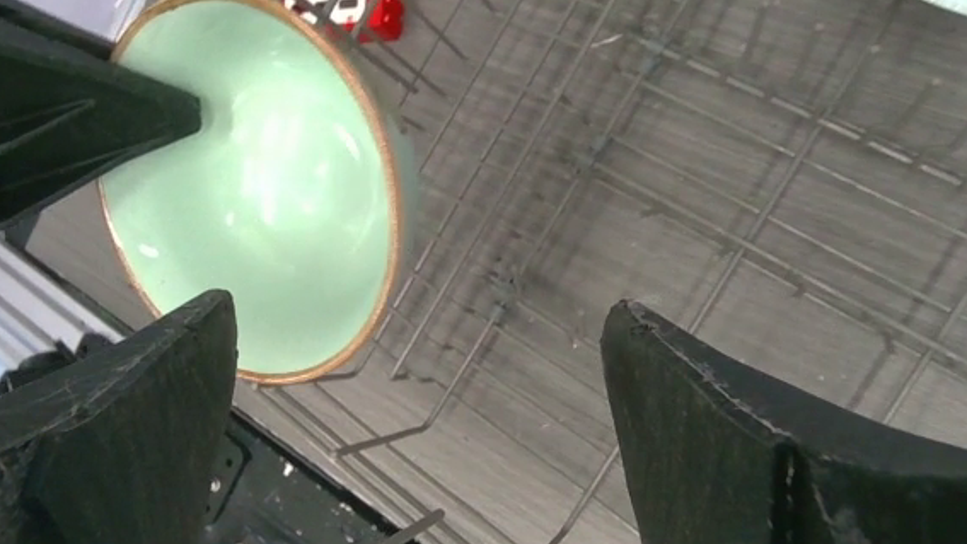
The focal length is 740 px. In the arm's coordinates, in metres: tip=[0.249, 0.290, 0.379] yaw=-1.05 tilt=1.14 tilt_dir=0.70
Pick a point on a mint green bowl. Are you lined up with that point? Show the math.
Mint green bowl: pixel (258, 210)
Spot straight below the gripper: (636, 372)
Gap right in the picture ≈ -0.093 m
Gap up in the picture ≈ 0.049 m
Picture right, in the arm's axes = (cos(yaw), sin(yaw)) = (cos(-1.05), sin(-1.05)) = (0.498, -0.867)
Picture up, in the arm's axes = (-sin(yaw), cos(yaw)) = (0.867, 0.498)
Move = gap right × picture right + gap up × picture up = -0.093 × (0.498, -0.867) + 0.049 × (0.867, 0.498) = (-0.004, 0.105) m
Goal = tip + move = (0.249, 0.290) + (-0.004, 0.105) = (0.245, 0.395) m
Distance to move = √((-0.004)² + 0.105²) = 0.105 m
Lined up (within 0.02 m)? 0.105 ≥ 0.02, so no
